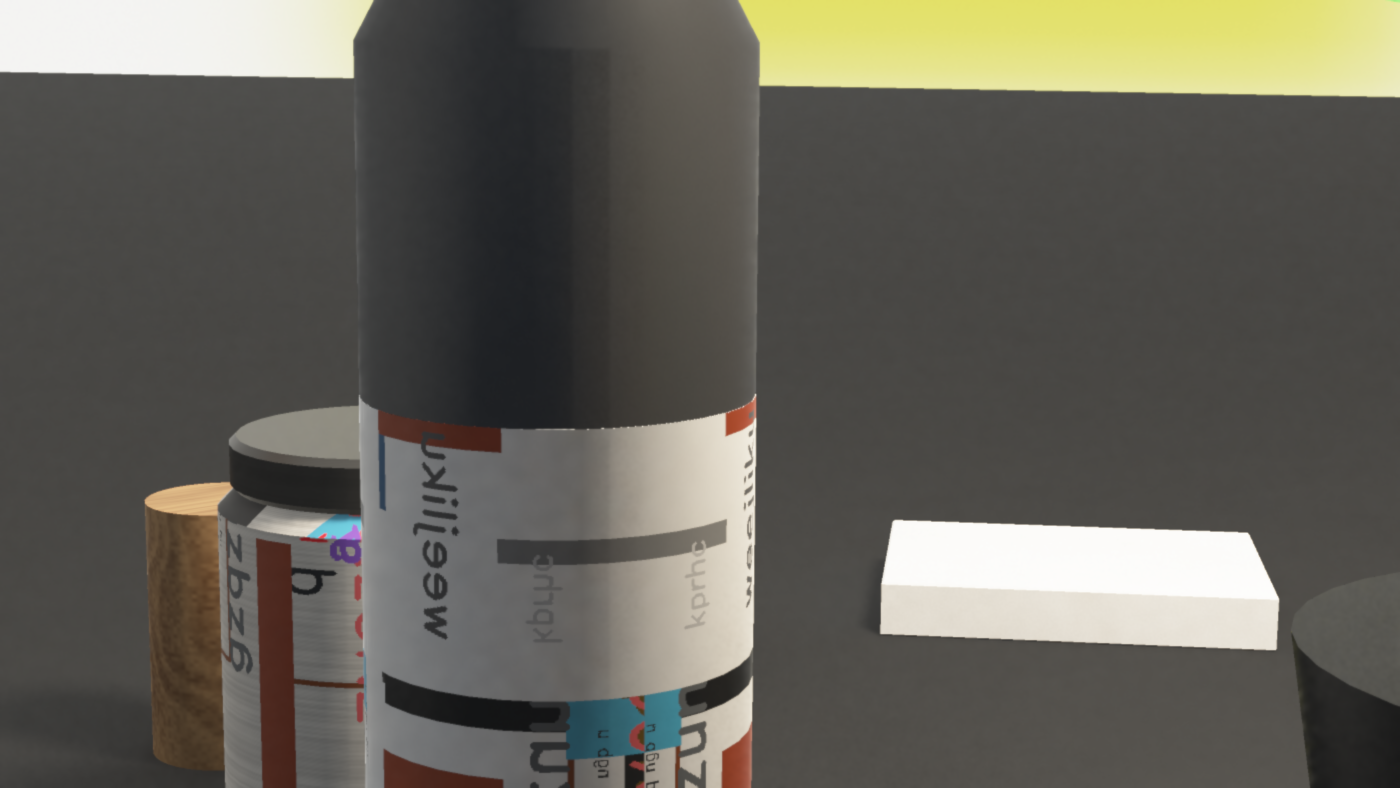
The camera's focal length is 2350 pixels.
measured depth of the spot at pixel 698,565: 499 mm
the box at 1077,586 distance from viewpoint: 884 mm
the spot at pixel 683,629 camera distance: 499 mm
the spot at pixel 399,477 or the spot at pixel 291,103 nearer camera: The spot at pixel 399,477
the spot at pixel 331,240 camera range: 2177 mm
